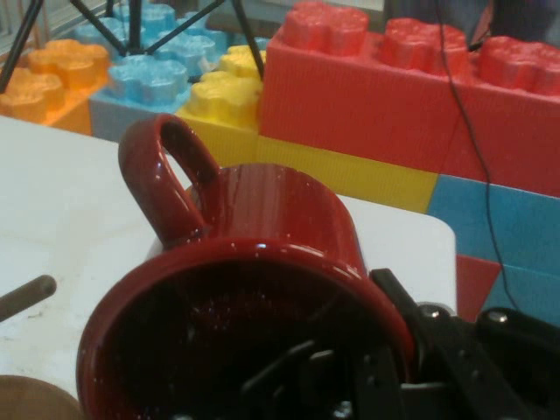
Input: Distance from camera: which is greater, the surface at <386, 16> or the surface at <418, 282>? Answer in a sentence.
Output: The surface at <386, 16> is the more distant one.
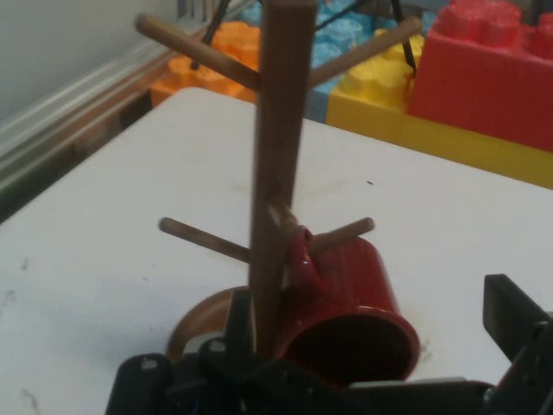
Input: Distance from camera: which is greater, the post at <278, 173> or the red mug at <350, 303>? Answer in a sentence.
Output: The red mug is the more distant one.
